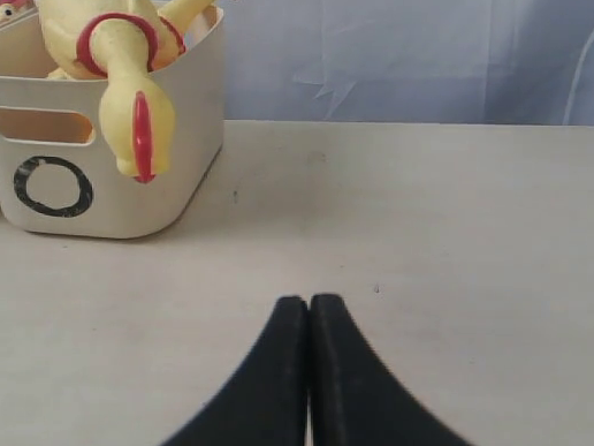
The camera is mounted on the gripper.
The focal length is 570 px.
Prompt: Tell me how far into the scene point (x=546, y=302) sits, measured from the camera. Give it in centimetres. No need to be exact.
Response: 42 centimetres

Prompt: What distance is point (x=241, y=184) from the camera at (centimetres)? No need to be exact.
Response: 56 centimetres

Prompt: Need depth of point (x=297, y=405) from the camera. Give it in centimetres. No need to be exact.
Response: 8 centimetres

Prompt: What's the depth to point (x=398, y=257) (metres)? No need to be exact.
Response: 0.47 metres

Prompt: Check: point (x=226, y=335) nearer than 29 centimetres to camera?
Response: no

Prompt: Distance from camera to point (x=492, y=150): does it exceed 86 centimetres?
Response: no

